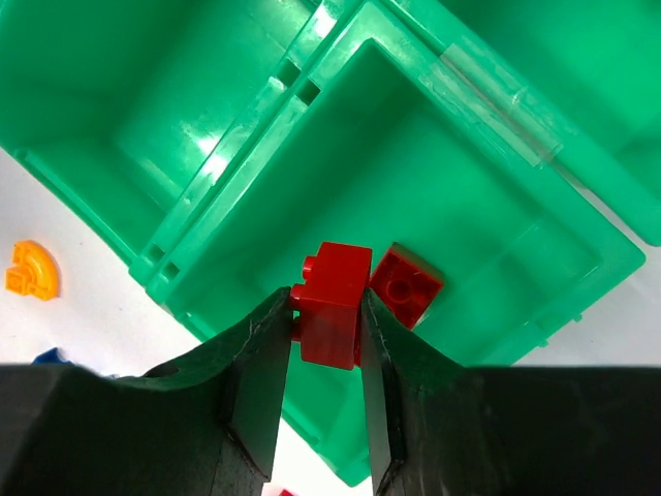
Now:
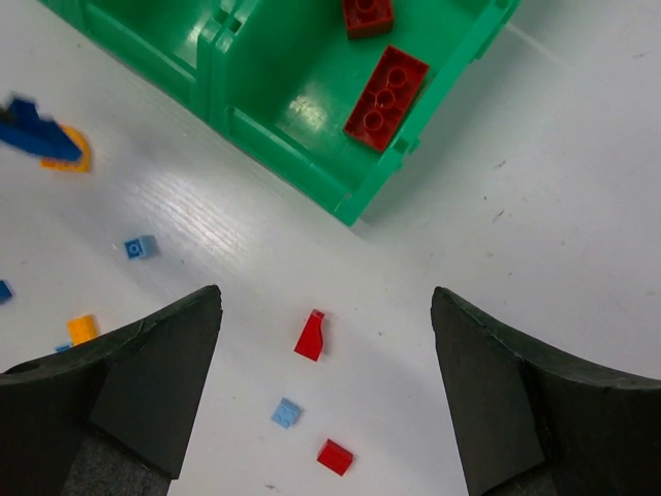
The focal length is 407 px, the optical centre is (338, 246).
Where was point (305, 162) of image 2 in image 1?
hidden
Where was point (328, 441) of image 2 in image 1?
out of view
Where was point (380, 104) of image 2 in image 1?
hidden
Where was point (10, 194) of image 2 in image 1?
out of view
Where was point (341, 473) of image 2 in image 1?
out of view
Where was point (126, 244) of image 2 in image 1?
hidden
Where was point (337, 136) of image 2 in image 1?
hidden
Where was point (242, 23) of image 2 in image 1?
[179, 270]
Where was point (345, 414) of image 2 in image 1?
out of view
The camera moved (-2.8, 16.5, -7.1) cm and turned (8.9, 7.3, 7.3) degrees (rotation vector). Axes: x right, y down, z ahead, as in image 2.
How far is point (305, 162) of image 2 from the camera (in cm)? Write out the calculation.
Match in image 1: hidden, so can't triangulate
Depth by eye ≈ 25.9 cm
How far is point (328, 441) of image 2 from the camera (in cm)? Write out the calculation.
Match in image 1: out of view, so can't triangulate
Depth by eye ≈ 31.9 cm
